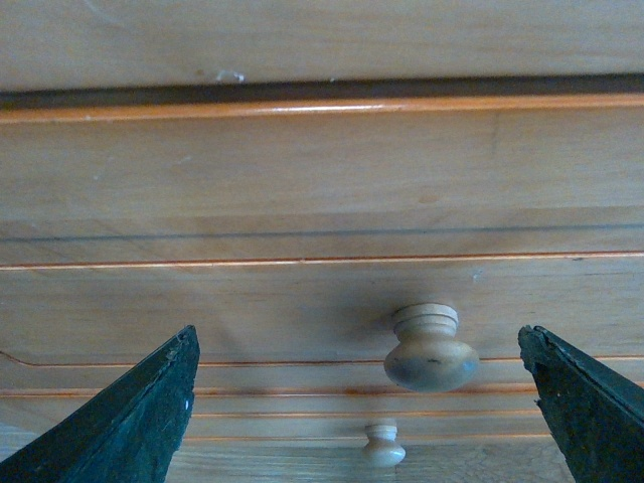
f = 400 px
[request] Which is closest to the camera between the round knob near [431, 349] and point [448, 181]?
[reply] point [448, 181]
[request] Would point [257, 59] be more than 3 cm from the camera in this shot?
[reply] yep
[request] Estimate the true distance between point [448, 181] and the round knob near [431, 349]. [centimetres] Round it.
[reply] about 5 cm
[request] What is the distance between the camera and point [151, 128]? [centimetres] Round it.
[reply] about 6 cm
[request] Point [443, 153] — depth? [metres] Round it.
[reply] about 0.07 m
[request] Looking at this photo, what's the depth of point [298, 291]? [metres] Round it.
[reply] about 0.10 m
